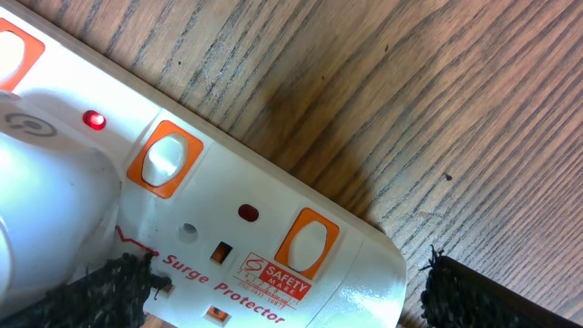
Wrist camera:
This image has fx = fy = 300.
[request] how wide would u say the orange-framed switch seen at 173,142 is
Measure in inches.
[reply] 0.6
